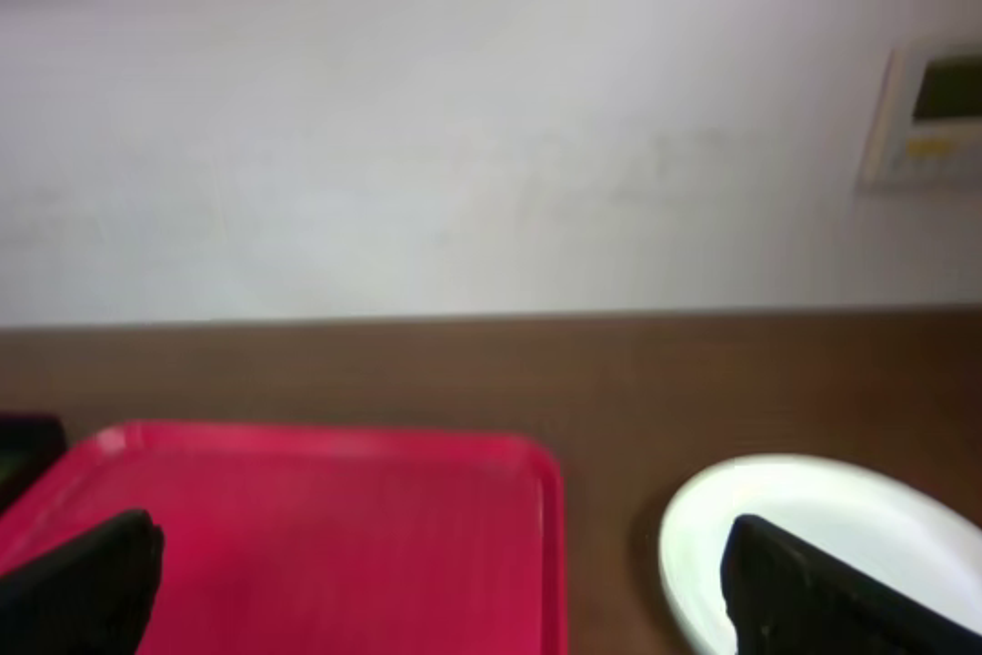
[request] Tell me how much farther the gripper must advance to line up with the white plate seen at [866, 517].
A: 11.1 cm B: 44.4 cm C: 22.2 cm
[reply] C: 22.2 cm
[request] Tell me whether the white plate is left or right of the end effector.
A: left B: right
[reply] B: right
